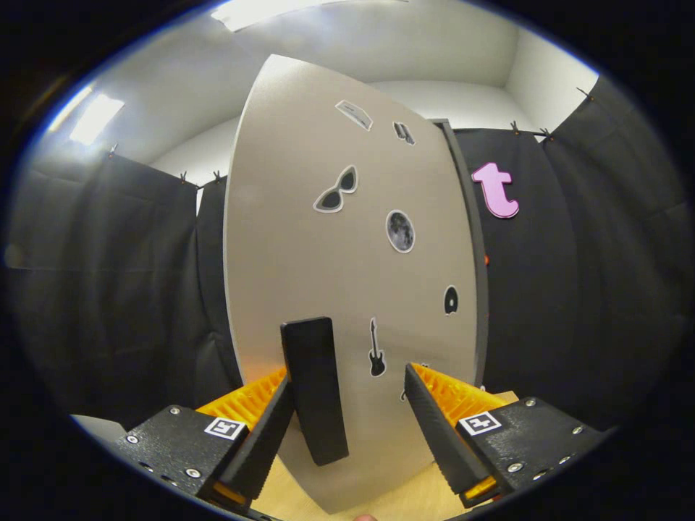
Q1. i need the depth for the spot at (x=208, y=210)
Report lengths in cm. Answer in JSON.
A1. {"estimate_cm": 111.2}

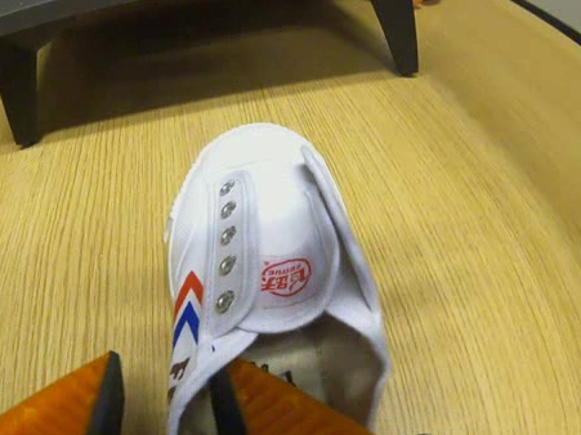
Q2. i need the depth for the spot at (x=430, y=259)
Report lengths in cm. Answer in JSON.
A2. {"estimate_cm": 23.3}

